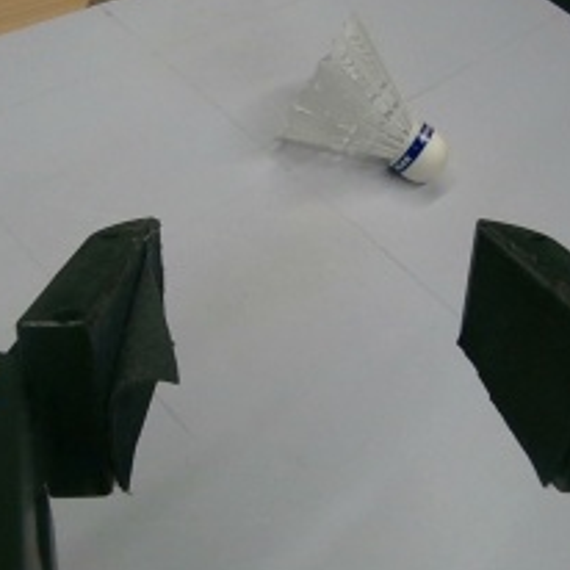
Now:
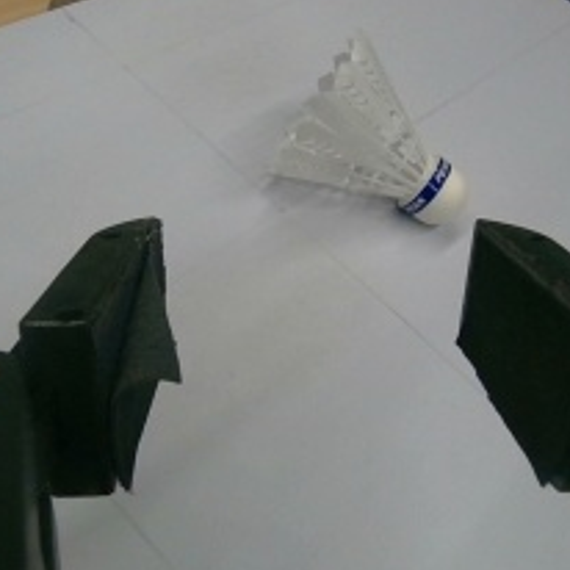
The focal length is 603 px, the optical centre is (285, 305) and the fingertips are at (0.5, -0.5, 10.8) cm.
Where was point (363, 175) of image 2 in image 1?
[359, 138]
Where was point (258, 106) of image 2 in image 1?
[269, 84]
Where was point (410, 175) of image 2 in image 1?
[399, 138]
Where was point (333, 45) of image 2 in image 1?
[334, 33]
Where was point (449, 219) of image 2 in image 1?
[431, 175]
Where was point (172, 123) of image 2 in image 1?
[194, 98]
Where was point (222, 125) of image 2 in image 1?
[237, 100]
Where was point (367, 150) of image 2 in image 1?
[362, 118]
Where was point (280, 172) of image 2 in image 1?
[286, 135]
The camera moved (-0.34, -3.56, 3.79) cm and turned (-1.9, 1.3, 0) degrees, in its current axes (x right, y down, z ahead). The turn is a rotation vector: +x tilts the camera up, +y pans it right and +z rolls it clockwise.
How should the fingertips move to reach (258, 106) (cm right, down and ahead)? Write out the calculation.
Match in image 1: (269, 84)
Lens distortion: small
Without the rotation = (269, 84) rotated by (1.9, -1.3, 0) degrees = (255, 61)
Parallax in y = 61 - 106 = -45 px
Pixels from centre = 61 - 305 = -244 px
Depth = (focal length * move down - pixels from centre * move ahead) / parallax = (603 * (-3.56) - (-244) * 3.79) / (-45) = (-2146.68 - (-924.76)) / (-45) = -1221.92 / (-45) = 27.2 cm
Right of the camera = (x - centre x) * depth / focal length = (258 - 285) * 27.2 / 603 = -1.2 cm
Down from the camera = (y - centre y) * depth / focal length = (106 - 305) * 27.2 / 603 = -9.0 cm
From the fingertips = (right, down, depth) - fingertips = (-1.2, -9.0, 27.2) - (0.5, -0.5, 10.8) = (-1.7, -8.5, 16.4) cm
Would closing now pinch that exact spot? no
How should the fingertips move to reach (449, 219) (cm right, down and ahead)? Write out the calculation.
Match in image 1: (431, 175)
Lens distortion: small
Without the rotation = (431, 175) rotated by (1.9, -1.3, 0) degrees = (418, 155)
Parallax in y = 155 - 219 = -64 px
Pixels from centre = 155 - 305 = -150 px
Depth = (focal length * move down - pixels from centre * move ahead) / parallax = (603 * (-3.56) - (-150) * 3.79) / (-64) = (-2146.68 - (-568.5)) / (-64) = -1578.18 / (-64) = 24.7 cm
Right of the camera = (x - centre x) * depth / focal length = (449 - 285) * 24.7 / 603 = 6.7 cm
Down from the camera = (y - centre y) * depth / focal length = (219 - 305) * 24.7 / 603 = -3.5 cm
From the fingertips = (right, down, depth) - fingertips = (6.7, -3.5, 24.7) - (0.5, -0.5, 10.8) = (6.2, -3.0, 13.9) cm
Would closing now pinch that exact spot? no
